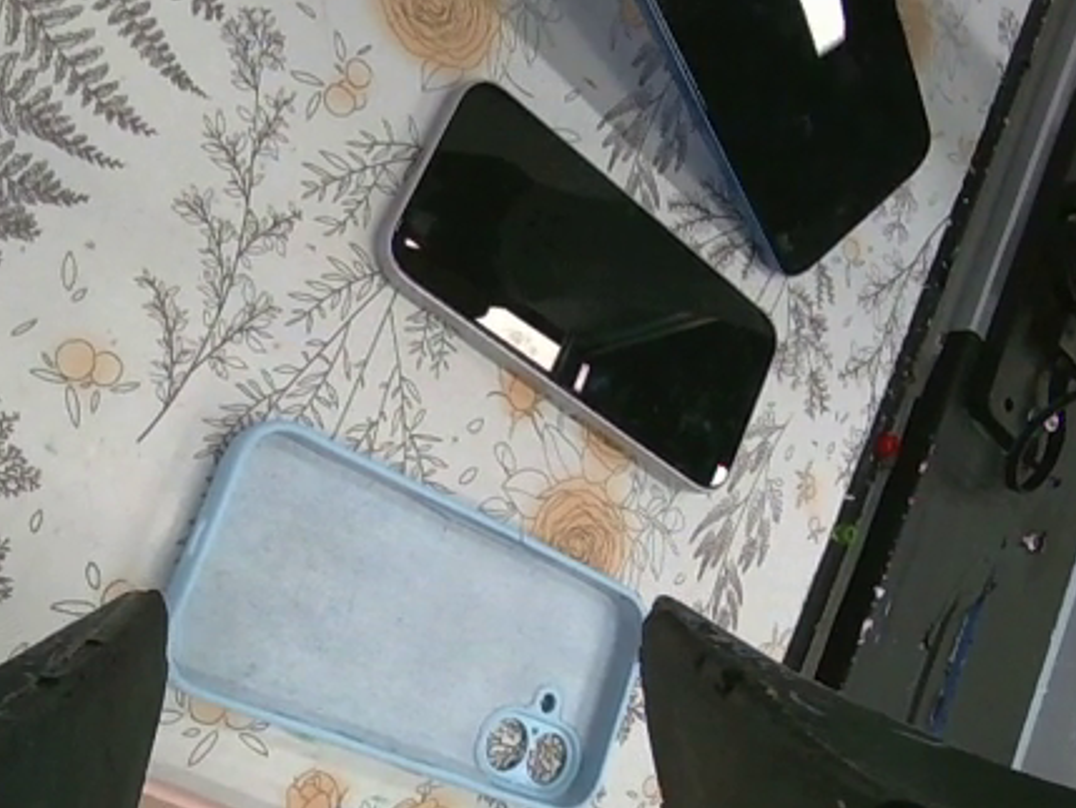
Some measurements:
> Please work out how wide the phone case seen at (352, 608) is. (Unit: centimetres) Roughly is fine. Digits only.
8
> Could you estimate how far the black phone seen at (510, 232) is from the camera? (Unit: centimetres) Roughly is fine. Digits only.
29
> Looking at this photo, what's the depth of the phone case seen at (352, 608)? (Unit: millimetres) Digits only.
277
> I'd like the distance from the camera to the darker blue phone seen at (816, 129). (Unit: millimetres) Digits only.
333
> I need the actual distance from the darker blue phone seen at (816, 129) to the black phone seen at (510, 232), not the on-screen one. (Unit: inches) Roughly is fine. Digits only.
5
